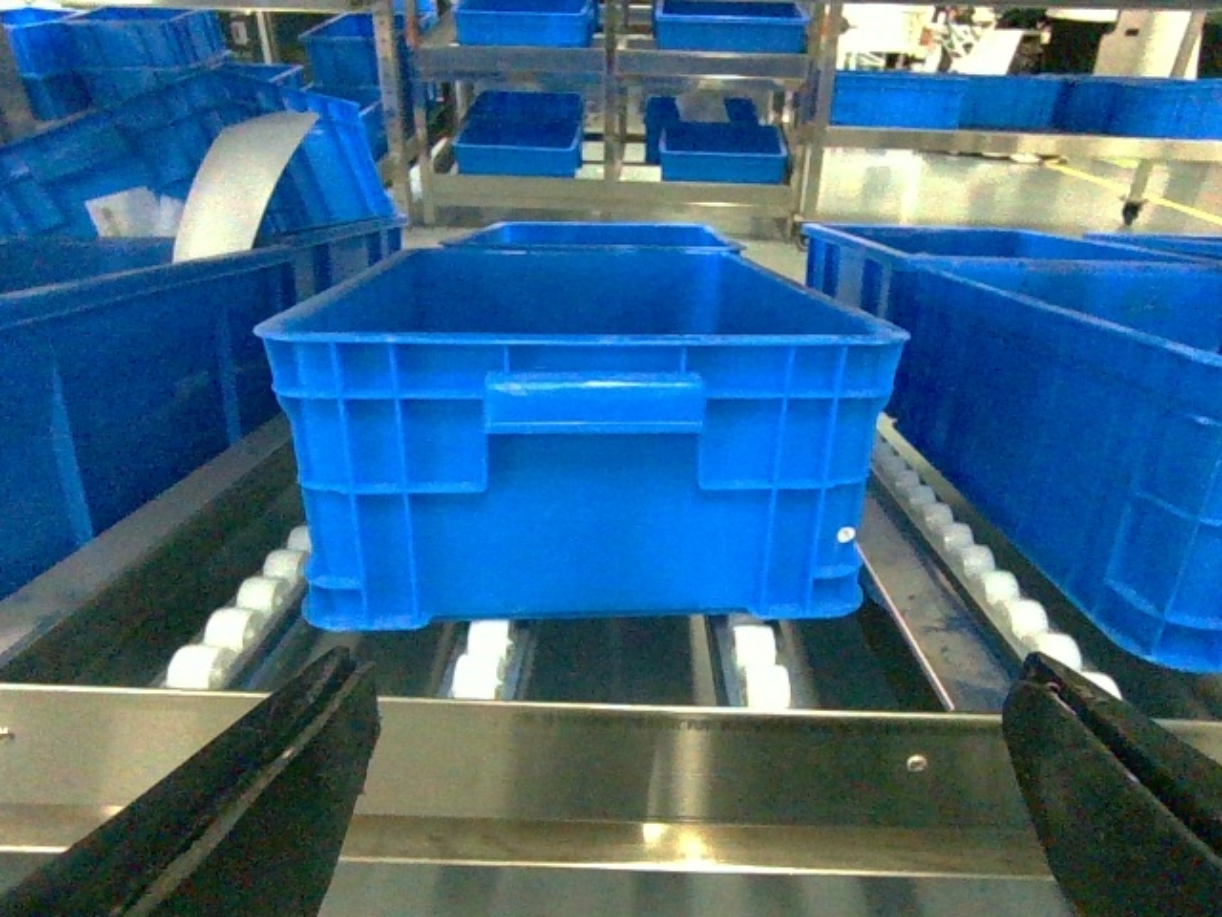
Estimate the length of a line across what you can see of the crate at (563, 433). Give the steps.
Physical size ≈ 28.5 cm
Endpoints: (294, 442), (872, 424)
Size in the image = sqrt((872 - 294)^2 + (442 - 424)^2) = 578 px
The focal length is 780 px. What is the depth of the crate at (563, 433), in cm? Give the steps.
Depth = focal length * physical size / size in the image = 780 * 28.5 / 578 = 38.5 cm
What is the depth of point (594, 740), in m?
0.339
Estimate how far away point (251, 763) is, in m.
0.078
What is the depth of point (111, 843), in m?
0.067
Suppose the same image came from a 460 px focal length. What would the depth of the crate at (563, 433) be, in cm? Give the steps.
Depth = focal length * physical size / size in the image = 460 * 28.5 / 578 = 22.7 cm
